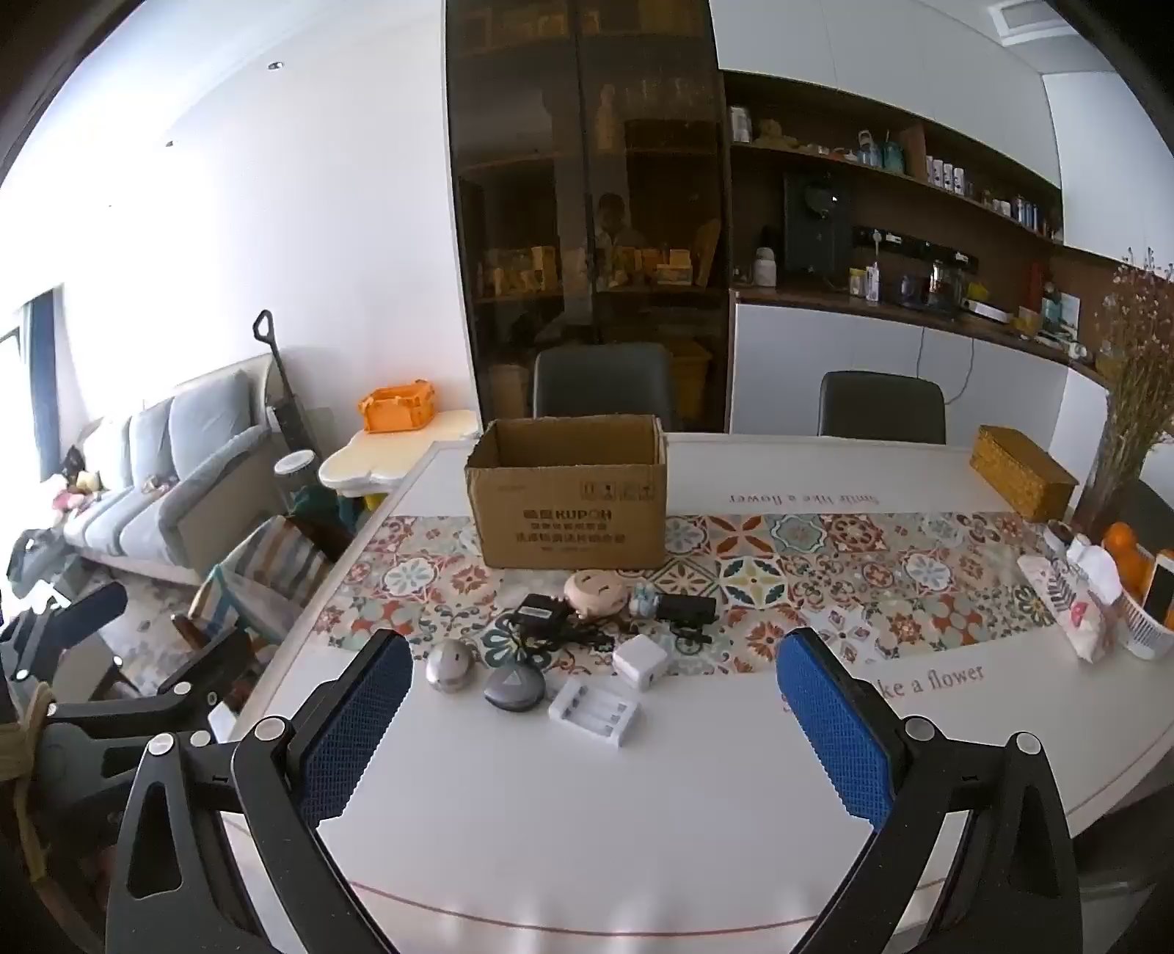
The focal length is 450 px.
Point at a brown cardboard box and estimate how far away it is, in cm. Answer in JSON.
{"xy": [560, 492], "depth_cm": 50.9}
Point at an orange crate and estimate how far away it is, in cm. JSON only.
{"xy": [409, 405], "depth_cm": 164.9}
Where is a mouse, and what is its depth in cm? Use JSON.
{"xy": [450, 660], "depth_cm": 42.6}
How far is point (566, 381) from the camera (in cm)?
118.4
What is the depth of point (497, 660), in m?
0.461
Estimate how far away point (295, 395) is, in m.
1.768
